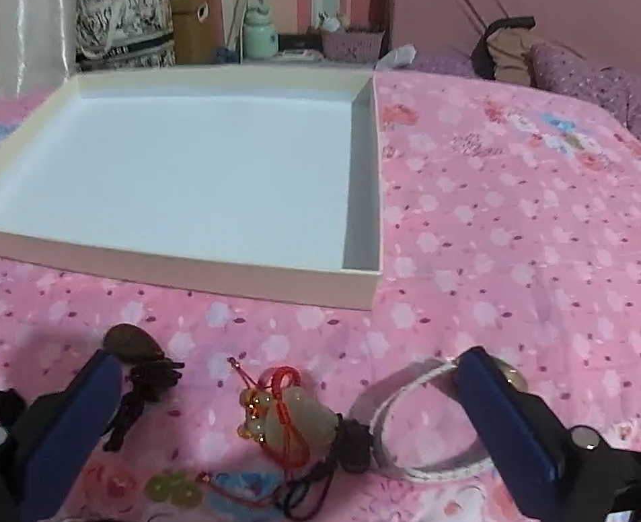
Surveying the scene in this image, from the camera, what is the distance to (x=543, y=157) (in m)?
0.349

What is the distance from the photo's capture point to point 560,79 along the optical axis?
2.939 feet

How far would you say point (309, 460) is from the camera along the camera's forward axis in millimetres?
189

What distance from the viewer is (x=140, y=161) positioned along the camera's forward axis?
329mm

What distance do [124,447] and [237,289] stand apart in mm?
114

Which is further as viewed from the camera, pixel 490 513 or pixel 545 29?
pixel 545 29

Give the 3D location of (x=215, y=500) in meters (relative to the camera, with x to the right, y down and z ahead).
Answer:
(-0.048, 0.117, 0.172)

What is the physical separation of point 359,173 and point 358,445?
0.211 metres

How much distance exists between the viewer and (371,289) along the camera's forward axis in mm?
234

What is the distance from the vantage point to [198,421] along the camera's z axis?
200 millimetres

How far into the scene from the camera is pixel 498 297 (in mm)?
255

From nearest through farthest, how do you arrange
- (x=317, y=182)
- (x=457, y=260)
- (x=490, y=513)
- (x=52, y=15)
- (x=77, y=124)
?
(x=490, y=513) < (x=457, y=260) < (x=317, y=182) < (x=77, y=124) < (x=52, y=15)

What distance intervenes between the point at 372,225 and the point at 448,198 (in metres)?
0.079

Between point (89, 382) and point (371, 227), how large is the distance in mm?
218

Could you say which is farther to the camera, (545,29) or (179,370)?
(545,29)

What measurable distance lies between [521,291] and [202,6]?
3.970 ft

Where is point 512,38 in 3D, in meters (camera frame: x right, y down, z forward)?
(0.626, -0.685, 1.082)

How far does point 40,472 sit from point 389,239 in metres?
0.259

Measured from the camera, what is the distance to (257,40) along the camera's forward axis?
1.207 m

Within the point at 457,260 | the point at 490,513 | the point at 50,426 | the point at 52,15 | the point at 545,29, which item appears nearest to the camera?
the point at 50,426

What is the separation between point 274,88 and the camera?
395mm

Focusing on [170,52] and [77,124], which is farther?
[170,52]

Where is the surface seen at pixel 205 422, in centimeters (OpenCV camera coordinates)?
(-5.8, 8.5, 19.9)
